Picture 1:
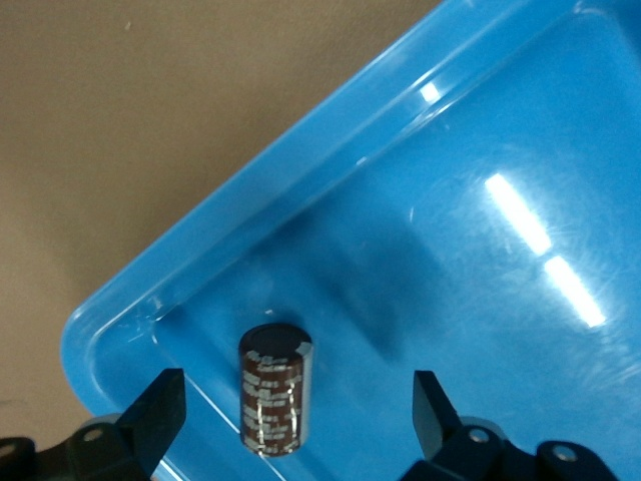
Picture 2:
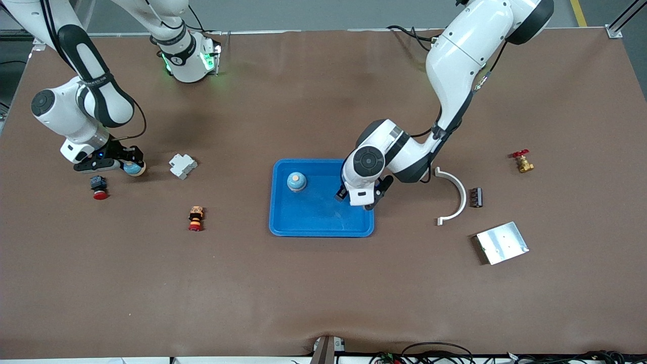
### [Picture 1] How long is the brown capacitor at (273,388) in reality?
Around 0.053 metres

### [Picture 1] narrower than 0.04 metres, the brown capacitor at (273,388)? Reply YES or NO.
YES

